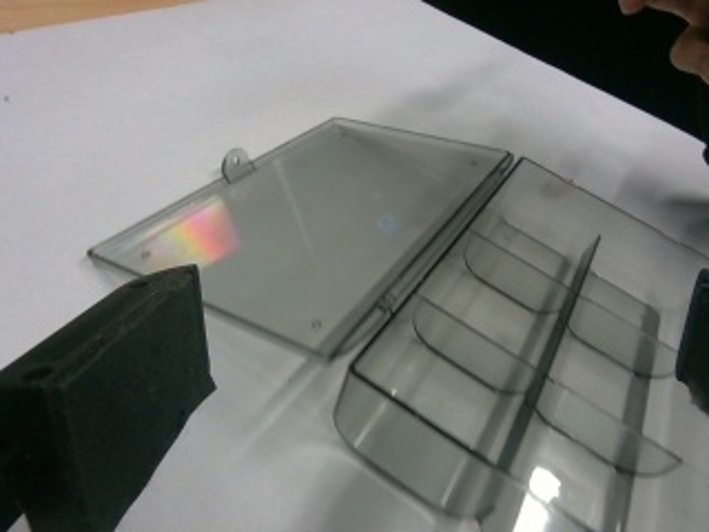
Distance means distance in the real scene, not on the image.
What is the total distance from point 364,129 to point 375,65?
10.8 cm

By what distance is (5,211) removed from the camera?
22.1 centimetres

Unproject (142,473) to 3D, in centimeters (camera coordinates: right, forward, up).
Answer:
(-3.1, 7.4, -3.1)

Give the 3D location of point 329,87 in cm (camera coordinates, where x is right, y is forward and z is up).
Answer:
(-1.9, 36.5, 13.4)

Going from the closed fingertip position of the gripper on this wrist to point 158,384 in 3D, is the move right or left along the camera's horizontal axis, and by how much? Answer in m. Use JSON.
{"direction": "left", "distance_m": 0.049}

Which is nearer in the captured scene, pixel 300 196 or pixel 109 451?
pixel 109 451

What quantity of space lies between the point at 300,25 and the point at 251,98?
145mm

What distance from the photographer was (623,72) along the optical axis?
1.782 feet

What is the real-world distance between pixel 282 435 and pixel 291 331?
4.6 cm

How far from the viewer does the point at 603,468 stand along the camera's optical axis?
19.2cm

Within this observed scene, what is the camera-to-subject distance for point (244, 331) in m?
0.204

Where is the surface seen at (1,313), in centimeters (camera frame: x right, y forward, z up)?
(-13.0, 18.8, -1.8)

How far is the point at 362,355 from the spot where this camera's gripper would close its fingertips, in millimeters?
52

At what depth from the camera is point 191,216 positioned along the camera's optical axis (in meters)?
0.244

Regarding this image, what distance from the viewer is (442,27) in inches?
20.35

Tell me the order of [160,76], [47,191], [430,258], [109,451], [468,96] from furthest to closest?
[468,96] > [160,76] > [47,191] > [430,258] > [109,451]

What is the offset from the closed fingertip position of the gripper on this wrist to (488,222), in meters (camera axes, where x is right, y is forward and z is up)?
(0.063, 0.182, 0.029)

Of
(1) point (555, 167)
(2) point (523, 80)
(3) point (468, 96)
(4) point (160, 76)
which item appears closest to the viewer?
(4) point (160, 76)

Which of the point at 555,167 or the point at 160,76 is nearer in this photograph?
the point at 160,76

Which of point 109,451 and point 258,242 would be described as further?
point 258,242

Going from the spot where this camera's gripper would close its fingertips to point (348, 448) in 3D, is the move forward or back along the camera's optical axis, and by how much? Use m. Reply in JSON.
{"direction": "forward", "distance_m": 0.069}

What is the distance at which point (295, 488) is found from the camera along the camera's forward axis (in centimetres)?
16.6

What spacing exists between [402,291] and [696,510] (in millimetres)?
156

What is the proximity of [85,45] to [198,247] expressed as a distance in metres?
0.196

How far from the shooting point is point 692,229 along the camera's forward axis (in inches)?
13.59

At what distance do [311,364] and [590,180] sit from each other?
27.9cm

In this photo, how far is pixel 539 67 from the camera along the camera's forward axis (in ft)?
1.650
